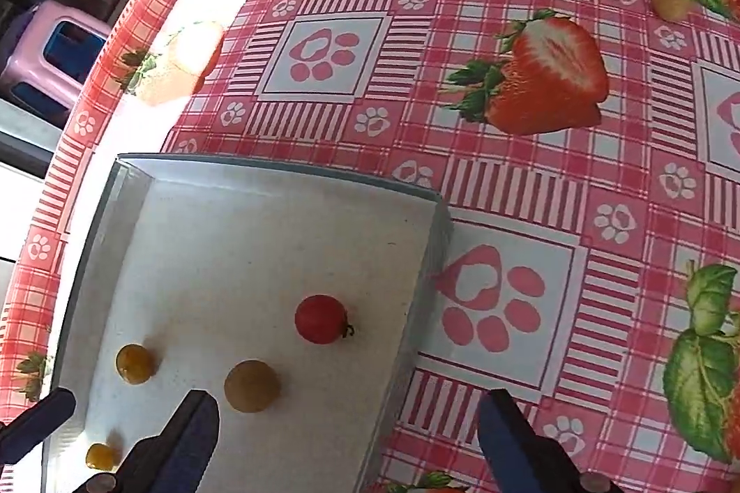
To end up at the red fruit at column 320, row 315, should the tray at column 200, row 261 be nudged left or right?
[A] left [B] right
Answer: B
For the tray at column 200, row 261 to reach the tan fruit at column 250, row 384, which vertical direction in the image does it need to move?
[A] up [B] down
Answer: B
Estimate the width of the red fruit at column 320, row 315: is it below 4 cm?
[A] Yes [B] No
Answer: A
which way would the tan fruit at column 250, row 384 have to go, left or right, to be in the middle of the frame horizontally?
[A] left [B] right
Answer: B
